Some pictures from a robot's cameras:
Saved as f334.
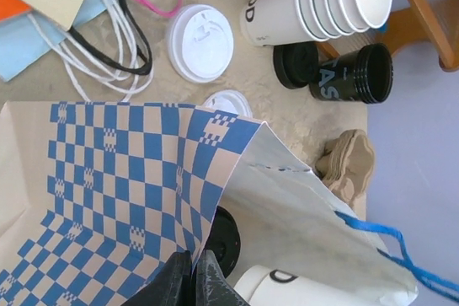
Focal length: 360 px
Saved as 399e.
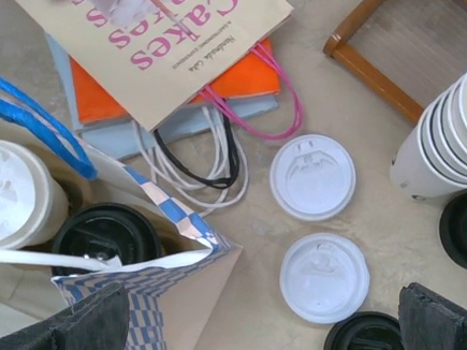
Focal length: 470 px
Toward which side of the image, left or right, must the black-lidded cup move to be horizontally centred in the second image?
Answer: Right.
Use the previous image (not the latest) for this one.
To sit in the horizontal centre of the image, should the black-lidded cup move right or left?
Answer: Left.
